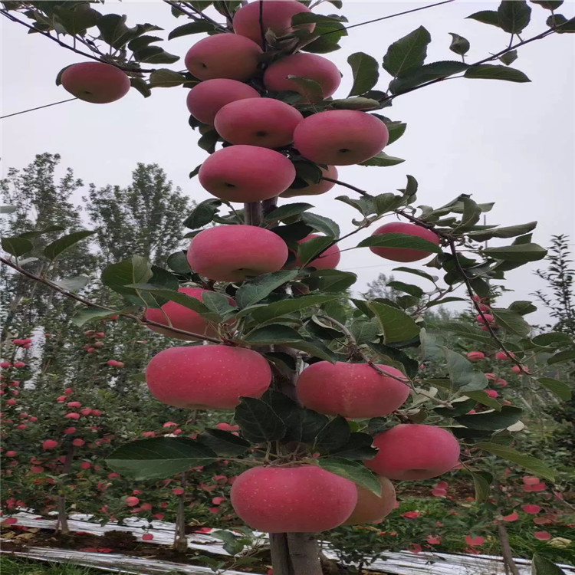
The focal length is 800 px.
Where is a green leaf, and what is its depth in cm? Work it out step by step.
Position in the image: (159, 458)
Edges: (106, 462), (214, 452)
Size in pixels = √((214 - 106)² + (462 - 452)²) = 108 px
Actual size ≈ 7.4 cm
Depth = focal length · actual size / size in pixels = 800 · 7.4 / 108 = 54.8 cm
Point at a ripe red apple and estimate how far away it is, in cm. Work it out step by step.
Position in the image: (293, 499)
Edges: (230, 497), (356, 501)
Size in pixels = √((356 - 230)² + (501 - 497)²) = 126 px
Actual size ≈ 8.5 cm
Depth = focal length · actual size / size in pixels = 800 · 8.5 / 126 = 54.0 cm
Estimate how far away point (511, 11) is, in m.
0.65
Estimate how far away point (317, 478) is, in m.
0.55
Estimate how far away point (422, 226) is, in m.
0.69
